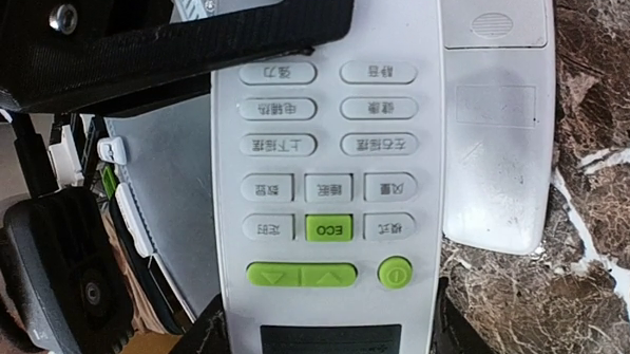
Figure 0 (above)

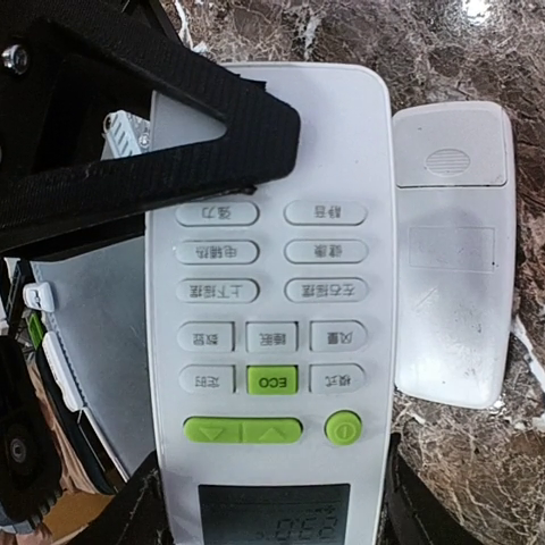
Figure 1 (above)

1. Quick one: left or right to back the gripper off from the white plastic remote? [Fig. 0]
left
